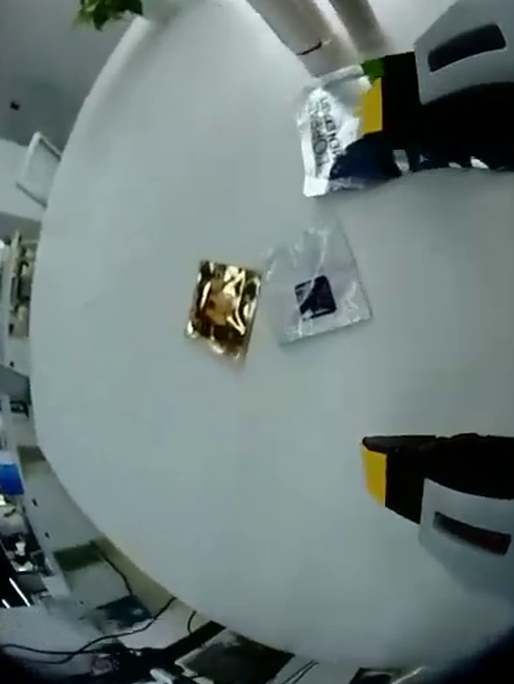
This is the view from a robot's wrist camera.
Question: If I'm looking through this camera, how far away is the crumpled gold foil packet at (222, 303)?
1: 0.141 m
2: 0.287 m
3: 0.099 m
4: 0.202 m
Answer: 4

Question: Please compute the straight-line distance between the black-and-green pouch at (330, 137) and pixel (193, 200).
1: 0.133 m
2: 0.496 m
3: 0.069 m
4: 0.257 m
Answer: 1

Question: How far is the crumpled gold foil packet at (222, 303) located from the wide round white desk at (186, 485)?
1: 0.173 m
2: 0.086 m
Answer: 1

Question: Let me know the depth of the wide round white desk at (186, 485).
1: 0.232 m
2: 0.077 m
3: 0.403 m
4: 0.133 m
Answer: 1

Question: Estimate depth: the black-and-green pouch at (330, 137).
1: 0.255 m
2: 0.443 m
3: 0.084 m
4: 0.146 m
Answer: 4

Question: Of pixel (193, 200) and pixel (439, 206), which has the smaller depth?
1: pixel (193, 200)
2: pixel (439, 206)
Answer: 2

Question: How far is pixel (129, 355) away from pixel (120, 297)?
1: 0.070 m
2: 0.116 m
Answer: 1

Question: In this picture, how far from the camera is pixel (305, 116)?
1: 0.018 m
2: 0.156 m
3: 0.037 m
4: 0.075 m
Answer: 2

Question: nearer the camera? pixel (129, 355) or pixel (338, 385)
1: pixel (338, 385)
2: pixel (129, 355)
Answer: 1

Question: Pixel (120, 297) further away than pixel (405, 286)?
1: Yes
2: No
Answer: 1

